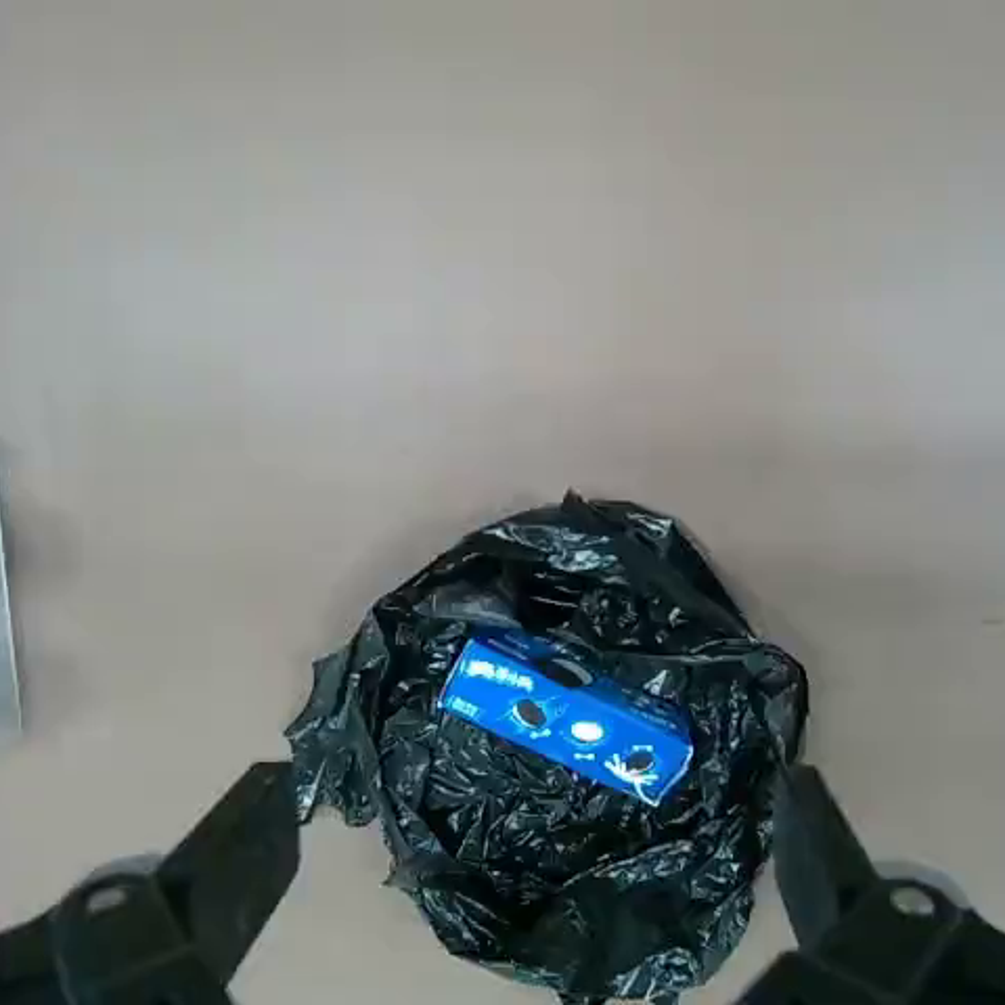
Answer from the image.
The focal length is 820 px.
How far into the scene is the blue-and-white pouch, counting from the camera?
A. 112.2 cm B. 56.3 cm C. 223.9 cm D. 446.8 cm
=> B
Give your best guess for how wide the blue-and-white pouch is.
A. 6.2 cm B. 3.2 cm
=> A
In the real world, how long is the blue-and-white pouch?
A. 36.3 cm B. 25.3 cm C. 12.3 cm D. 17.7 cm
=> D
